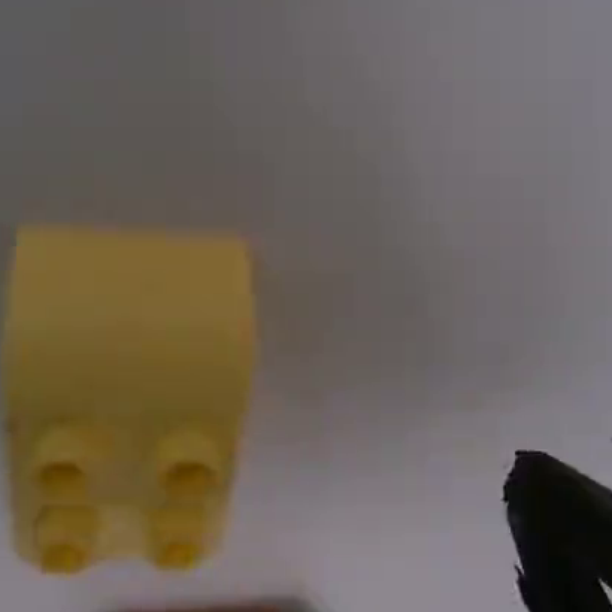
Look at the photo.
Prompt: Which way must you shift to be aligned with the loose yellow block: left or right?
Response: Left.

